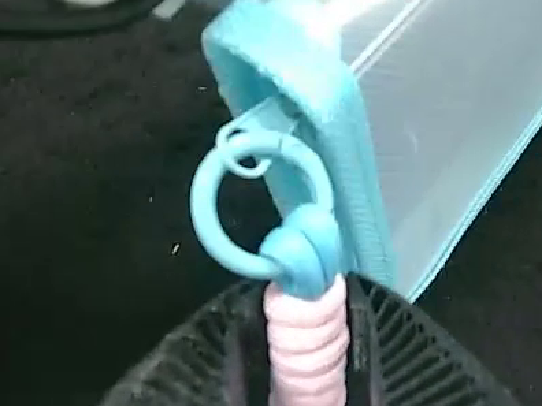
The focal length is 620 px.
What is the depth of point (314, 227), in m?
0.11
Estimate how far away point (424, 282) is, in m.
0.21
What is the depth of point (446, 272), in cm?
22.2
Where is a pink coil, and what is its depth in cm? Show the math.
Position in the image: (310, 338)
Opposite edges: (270, 359), (345, 355)
Size in the image = sqrt((345 - 270)^2 + (359 - 355)^2) = 75 px
Real size ≈ 1.5 cm
Depth = focal length * real size / size in the image = 620 * 1.5 / 75 = 12.4 cm
